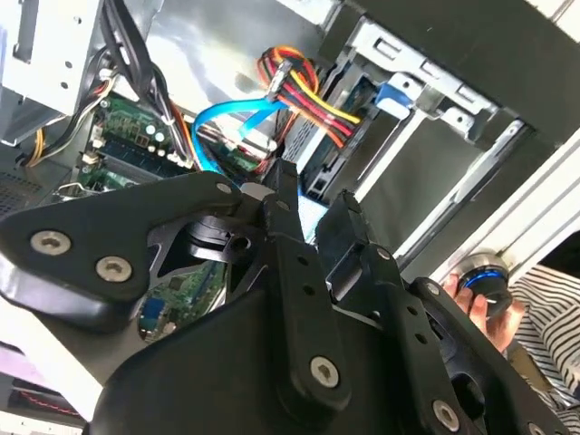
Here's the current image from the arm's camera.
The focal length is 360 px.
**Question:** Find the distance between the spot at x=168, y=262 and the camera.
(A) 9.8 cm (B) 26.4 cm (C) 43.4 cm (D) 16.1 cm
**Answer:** (A) 9.8 cm

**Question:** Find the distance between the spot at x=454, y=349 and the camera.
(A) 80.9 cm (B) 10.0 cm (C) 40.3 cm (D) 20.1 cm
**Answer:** (B) 10.0 cm

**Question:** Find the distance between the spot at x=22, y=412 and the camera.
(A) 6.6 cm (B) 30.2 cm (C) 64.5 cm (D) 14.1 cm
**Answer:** (B) 30.2 cm

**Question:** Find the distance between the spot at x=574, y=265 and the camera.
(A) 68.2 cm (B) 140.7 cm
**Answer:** (A) 68.2 cm

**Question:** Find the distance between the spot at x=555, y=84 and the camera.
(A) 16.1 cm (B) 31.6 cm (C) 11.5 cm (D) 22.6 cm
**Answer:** (A) 16.1 cm

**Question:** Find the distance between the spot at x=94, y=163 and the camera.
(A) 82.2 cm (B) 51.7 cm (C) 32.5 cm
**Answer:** (C) 32.5 cm

